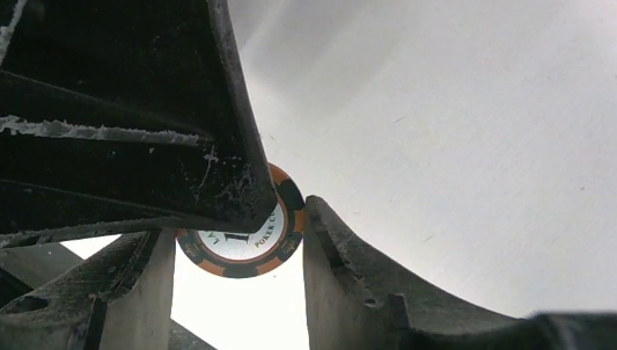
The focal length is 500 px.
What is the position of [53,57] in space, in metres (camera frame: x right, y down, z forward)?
(-0.043, -0.020, 0.078)

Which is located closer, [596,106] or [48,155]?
[48,155]

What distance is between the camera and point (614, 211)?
0.257 metres

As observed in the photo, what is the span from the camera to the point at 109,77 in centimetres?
8.4

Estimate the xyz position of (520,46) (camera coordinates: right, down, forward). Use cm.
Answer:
(9.0, -5.5, 22.3)

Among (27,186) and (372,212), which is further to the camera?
(372,212)

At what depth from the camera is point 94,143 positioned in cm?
9.2

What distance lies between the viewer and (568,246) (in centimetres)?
25.7

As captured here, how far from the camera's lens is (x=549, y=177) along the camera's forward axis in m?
0.244

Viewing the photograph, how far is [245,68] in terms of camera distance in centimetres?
19.8

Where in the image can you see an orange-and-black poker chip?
(252, 243)

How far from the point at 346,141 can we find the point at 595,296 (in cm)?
15.5

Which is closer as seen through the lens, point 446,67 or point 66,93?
point 66,93

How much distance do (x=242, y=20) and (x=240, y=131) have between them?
10.2cm

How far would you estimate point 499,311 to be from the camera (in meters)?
0.259

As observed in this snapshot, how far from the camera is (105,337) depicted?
0.059m

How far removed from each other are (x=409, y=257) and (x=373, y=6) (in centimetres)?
11.4

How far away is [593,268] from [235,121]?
0.752 feet
